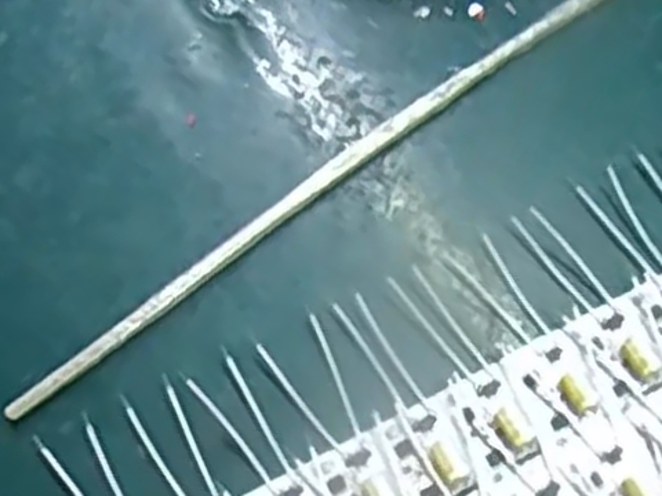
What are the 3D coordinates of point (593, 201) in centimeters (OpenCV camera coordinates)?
(8.5, -1.5, 31.9)

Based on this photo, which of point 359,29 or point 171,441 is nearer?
point 171,441

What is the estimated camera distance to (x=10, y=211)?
1.074ft

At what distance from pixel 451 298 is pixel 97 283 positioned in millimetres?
111

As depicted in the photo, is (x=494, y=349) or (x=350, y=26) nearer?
(x=494, y=349)

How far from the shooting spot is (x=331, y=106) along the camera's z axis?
1.094ft

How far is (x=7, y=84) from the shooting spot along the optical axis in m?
0.341

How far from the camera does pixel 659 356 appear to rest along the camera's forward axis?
11.85 inches

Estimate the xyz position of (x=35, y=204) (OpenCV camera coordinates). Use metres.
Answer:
(-0.096, -0.014, 0.328)

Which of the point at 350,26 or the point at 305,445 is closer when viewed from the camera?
the point at 305,445

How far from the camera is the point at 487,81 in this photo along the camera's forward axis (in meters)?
0.336

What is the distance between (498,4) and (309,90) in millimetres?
75

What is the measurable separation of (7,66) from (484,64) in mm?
162

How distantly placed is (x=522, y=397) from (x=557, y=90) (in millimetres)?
106

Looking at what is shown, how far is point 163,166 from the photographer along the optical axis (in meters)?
0.330

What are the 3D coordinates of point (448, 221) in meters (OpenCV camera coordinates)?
(0.038, -0.009, 0.319)

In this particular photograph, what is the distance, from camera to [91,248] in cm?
32.0

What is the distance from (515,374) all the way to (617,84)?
107 millimetres

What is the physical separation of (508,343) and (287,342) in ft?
0.224

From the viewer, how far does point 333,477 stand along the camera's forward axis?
0.961ft

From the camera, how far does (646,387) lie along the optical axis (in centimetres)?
29.8
